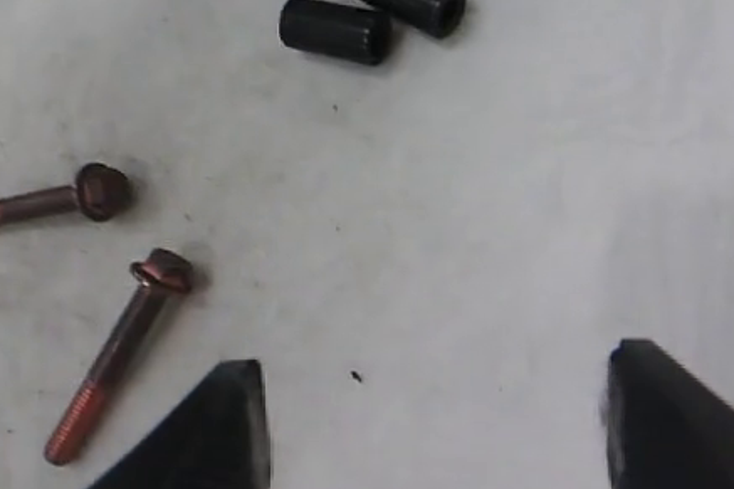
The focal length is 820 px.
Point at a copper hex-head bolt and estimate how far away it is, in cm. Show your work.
Position in the image: (165, 274)
Opposite edges: (45, 448), (176, 255)
Span in the image = √((176 - 45)² + (448 - 255)²) = 233 px
Real span ≈ 7.3 cm
Distance from the camera = focal length · real span / span in the image = 820 · 7.3 / 233 = 25.7 cm
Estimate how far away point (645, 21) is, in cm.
24.3
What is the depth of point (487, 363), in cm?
23.1
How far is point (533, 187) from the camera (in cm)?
24.1
